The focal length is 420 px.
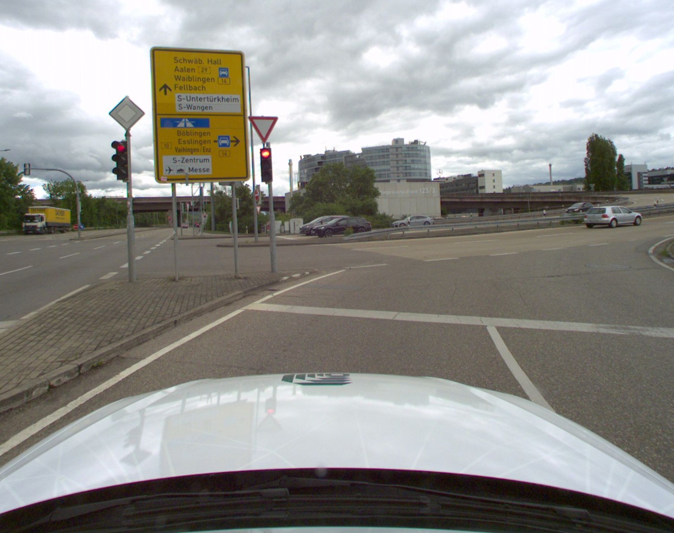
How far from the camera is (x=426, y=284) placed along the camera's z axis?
9413 mm

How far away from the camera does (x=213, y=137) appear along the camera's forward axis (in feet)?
32.1

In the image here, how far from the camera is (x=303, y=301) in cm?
745

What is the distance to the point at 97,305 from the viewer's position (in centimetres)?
670

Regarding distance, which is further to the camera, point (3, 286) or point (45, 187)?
point (45, 187)

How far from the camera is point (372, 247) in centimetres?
2032

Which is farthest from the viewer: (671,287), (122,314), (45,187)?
(45,187)

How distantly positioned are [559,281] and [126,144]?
10301mm

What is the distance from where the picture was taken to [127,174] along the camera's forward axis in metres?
9.16

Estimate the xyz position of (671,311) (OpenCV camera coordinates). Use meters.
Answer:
(4.99, 0.63, 6.73)

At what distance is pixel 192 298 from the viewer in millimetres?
7349

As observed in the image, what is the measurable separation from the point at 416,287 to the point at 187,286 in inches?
197

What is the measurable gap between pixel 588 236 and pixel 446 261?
527 inches

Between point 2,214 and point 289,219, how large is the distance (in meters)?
40.6

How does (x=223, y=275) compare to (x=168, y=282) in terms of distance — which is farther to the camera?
(x=223, y=275)

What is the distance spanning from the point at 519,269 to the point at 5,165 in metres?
65.6

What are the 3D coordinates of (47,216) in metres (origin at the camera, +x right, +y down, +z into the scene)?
(-43.57, -7.32, 59.25)

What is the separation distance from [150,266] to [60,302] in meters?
7.68

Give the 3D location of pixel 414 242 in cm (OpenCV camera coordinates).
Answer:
(419, -135, 2313)

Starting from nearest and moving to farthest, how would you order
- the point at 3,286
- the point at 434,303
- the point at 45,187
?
the point at 434,303, the point at 3,286, the point at 45,187

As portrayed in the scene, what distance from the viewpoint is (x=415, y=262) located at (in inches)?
548

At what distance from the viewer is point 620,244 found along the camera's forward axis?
721 inches
